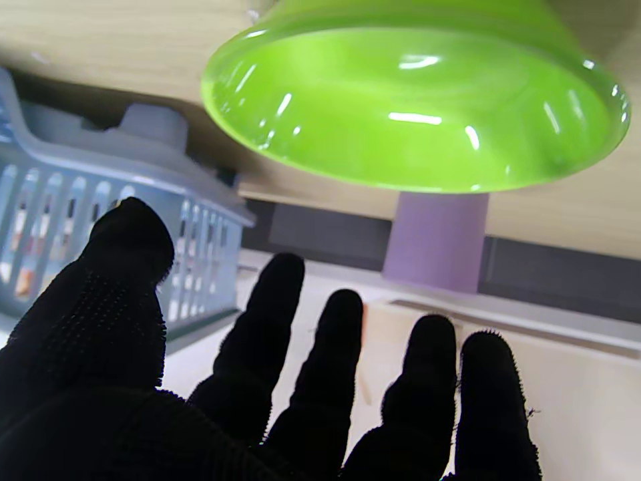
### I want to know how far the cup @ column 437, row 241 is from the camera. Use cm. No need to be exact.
27

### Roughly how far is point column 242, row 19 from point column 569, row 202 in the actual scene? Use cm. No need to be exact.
33

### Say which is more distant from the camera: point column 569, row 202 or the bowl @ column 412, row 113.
point column 569, row 202

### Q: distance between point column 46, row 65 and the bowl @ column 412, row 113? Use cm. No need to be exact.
26

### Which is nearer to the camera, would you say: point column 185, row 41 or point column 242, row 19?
point column 242, row 19

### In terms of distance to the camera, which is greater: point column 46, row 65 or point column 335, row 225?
point column 335, row 225

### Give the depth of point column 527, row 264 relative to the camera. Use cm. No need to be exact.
59

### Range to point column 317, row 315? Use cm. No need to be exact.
66

